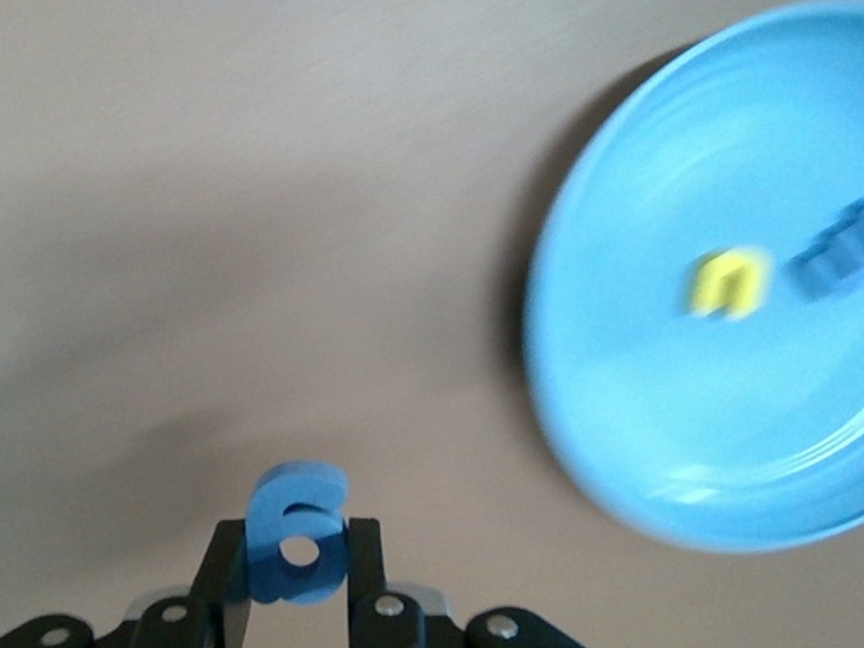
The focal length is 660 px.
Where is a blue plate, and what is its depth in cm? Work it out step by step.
Location: (702, 326)
Edge pixels: (703, 41), (703, 548)
Size in the image = 548 - 41 = 507 px
Actual size ≈ 18.3 cm
Distance = focal length × actual size / size in the image = 660 × 18.3 / 507 = 23.8 cm
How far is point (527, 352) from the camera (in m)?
0.250
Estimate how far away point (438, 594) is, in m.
0.253
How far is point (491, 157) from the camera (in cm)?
23.2
